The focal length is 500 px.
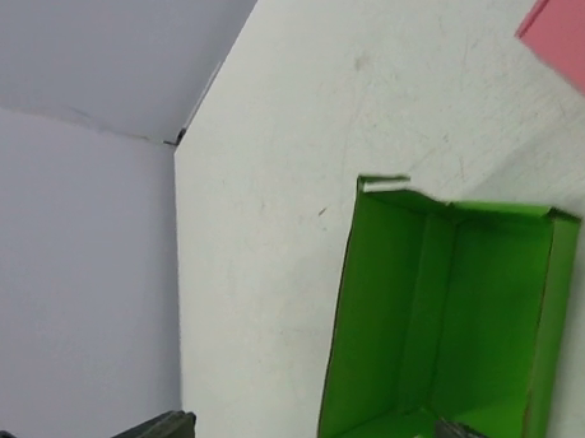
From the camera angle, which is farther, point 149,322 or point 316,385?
point 149,322

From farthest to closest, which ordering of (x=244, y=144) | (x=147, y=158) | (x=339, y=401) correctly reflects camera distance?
(x=147, y=158) > (x=244, y=144) > (x=339, y=401)

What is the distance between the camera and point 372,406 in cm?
27.7

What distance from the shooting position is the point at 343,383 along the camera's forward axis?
0.26 m

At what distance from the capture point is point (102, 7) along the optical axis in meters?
0.68

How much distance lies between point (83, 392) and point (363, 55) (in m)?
0.55

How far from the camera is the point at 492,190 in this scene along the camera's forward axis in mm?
281

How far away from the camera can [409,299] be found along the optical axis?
0.29 meters

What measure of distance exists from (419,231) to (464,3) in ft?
0.51

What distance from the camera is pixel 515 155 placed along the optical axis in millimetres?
271

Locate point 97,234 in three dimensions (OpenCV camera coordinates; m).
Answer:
(-0.297, 0.025, 0.776)

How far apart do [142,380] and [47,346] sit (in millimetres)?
132

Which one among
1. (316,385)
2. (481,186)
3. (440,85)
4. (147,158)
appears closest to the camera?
(481,186)

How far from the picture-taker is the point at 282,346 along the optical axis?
0.47 metres

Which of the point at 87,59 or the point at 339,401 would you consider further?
the point at 87,59

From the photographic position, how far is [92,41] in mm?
729

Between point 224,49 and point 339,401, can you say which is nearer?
point 339,401

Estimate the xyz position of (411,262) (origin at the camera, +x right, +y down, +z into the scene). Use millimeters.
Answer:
(69, 26, 288)

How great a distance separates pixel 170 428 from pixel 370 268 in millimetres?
170

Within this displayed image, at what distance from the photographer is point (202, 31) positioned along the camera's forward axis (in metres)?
0.74

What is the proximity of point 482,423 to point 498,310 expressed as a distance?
0.201 ft

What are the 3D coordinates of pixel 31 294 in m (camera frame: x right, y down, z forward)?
(-0.356, 0.104, 0.692)

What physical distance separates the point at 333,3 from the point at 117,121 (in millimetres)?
527
